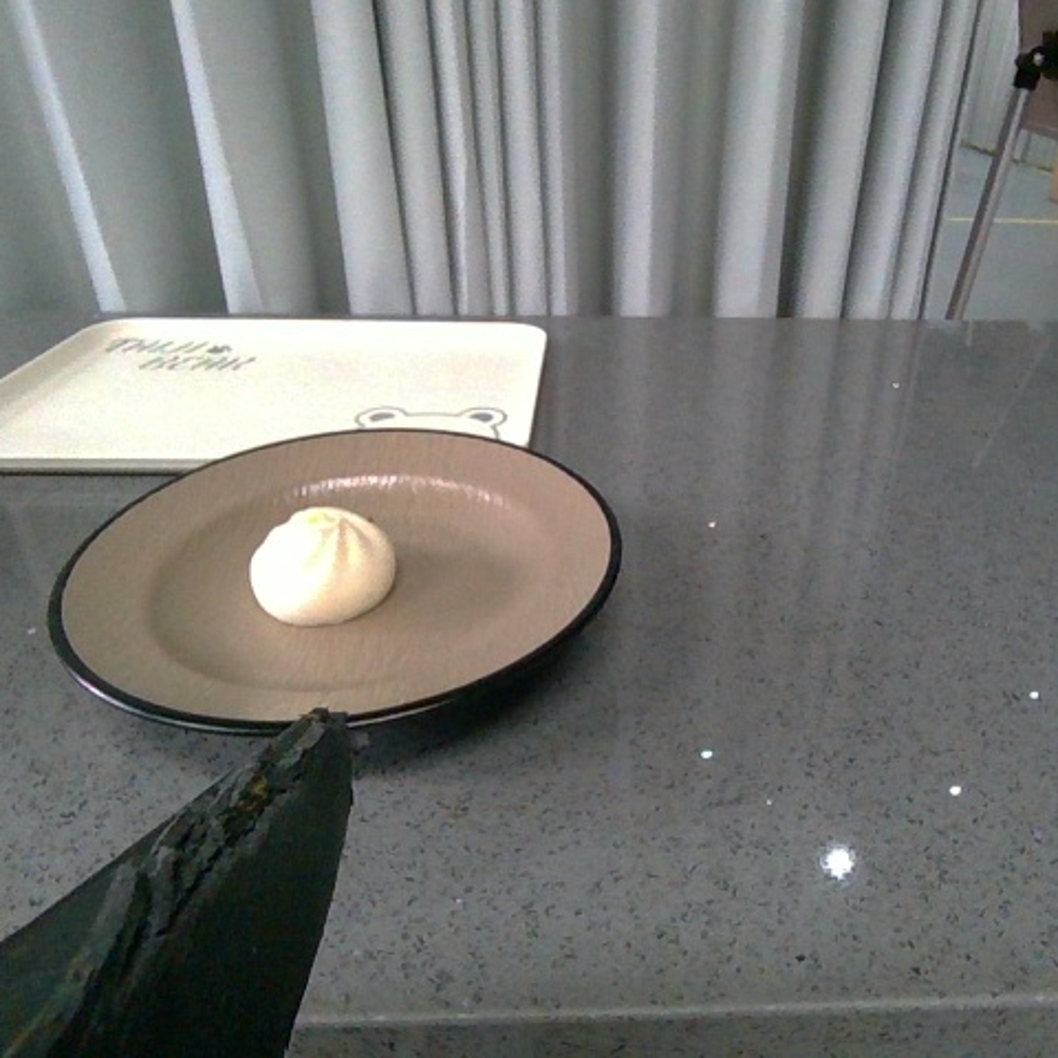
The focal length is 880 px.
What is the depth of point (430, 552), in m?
0.413
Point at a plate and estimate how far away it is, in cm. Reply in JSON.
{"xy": [508, 541], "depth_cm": 41.0}
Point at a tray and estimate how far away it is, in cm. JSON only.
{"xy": [128, 395], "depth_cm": 62.8}
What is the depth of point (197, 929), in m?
0.070
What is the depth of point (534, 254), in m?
0.789
